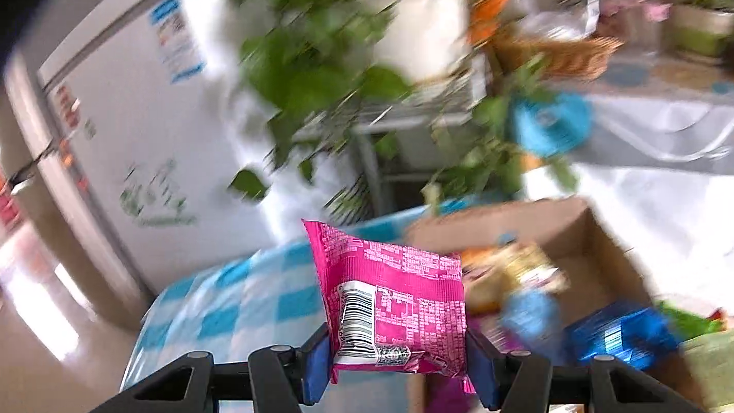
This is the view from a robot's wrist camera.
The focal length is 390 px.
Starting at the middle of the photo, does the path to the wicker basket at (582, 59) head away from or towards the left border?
away from
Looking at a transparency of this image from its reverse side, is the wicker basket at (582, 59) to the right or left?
left
